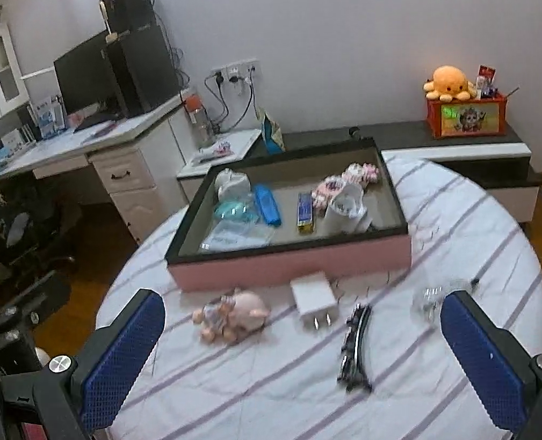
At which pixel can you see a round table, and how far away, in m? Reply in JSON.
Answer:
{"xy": [281, 422], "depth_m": 0.243}

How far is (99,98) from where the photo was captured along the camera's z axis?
1.532 meters

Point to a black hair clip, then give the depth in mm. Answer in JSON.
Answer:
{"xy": [355, 347], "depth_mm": 276}

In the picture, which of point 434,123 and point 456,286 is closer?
point 456,286

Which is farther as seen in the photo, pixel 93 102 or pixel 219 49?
pixel 93 102

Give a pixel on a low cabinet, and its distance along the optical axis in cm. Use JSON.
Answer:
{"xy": [467, 148], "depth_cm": 106.5}

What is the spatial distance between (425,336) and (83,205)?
277.9cm

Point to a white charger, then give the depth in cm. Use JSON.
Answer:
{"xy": [315, 297], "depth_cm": 32.8}

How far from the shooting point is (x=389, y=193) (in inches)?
15.77

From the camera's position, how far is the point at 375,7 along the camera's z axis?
1.112 meters

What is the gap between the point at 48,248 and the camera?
171.6cm

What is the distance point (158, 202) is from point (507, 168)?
141.2 cm

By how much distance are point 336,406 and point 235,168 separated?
414mm

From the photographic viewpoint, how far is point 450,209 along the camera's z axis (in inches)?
15.35

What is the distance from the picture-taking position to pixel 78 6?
4.559 feet

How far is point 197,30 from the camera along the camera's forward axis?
53.69 inches

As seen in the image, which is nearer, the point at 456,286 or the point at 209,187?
the point at 456,286

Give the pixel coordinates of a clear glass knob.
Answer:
(431,298)

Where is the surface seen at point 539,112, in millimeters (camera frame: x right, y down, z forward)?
(1267, -495, 1129)

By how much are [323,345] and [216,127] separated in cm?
151.6

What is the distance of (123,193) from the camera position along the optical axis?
136.4 centimetres

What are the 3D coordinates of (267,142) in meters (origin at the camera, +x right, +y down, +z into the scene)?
(-0.018, -0.319, 1.346)

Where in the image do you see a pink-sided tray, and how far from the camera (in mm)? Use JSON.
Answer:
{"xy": [296, 264], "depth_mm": 357}
